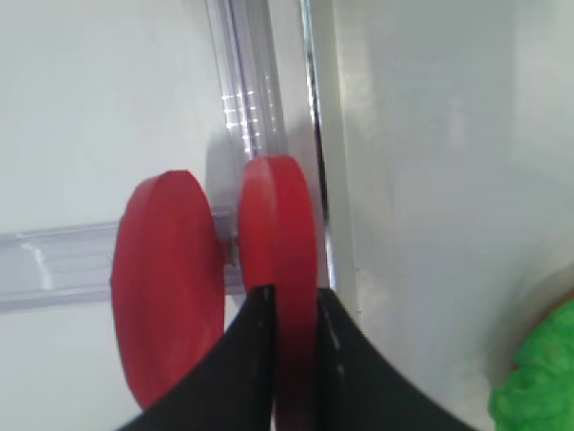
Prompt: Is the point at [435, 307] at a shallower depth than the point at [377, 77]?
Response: no

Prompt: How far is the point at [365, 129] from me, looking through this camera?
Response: 17.5 centimetres

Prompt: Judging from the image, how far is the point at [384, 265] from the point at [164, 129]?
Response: 10.4 centimetres

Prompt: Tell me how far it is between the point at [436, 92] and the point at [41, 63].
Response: 14.8 centimetres

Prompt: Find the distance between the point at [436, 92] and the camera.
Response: 16.8 centimetres

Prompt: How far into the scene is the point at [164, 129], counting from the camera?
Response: 18.2 centimetres

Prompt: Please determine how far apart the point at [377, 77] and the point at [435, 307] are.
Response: 9.7 centimetres

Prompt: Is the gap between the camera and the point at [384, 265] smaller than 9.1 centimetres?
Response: no

